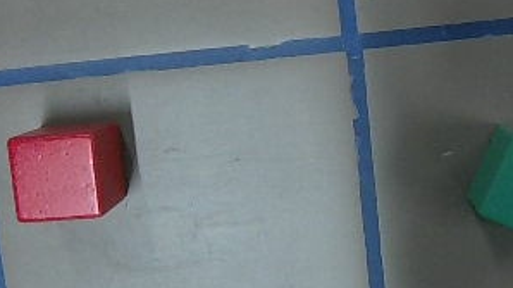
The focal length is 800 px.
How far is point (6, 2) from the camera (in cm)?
48.2
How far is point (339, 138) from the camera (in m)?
0.492
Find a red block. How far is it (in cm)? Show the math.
Position in the image: (69, 175)
Edges: (12, 178), (125, 168)
Size in the image = √((125 - 12)² + (178 - 168)²) = 113 px
Actual size ≈ 6.5 cm
Depth = focal length · actual size / size in the image = 800 · 6.5 / 113 = 46.0 cm
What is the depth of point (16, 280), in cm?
50.9
